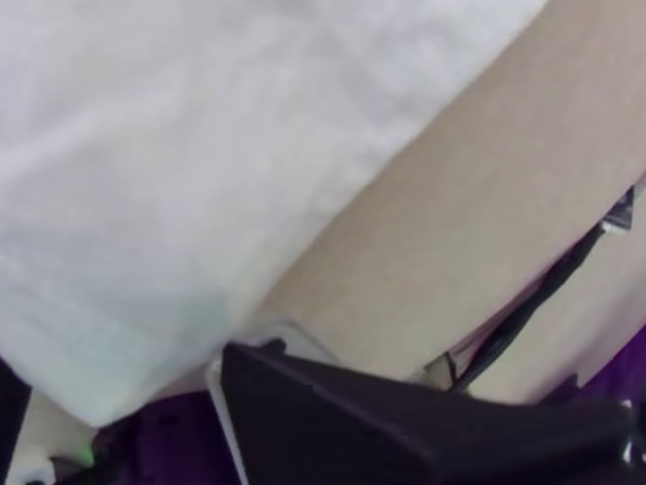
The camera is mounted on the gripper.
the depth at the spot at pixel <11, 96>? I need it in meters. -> Approximately 0.067 m.
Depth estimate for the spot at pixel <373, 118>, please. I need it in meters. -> Maybe 0.109 m.
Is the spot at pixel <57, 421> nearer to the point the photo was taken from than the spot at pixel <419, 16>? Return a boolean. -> false
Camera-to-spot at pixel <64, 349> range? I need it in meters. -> Estimated at 0.085 m.
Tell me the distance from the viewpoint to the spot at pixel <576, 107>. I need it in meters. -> 0.152 m, roughly.
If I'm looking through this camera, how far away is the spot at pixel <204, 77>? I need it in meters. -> Its depth is about 0.084 m.
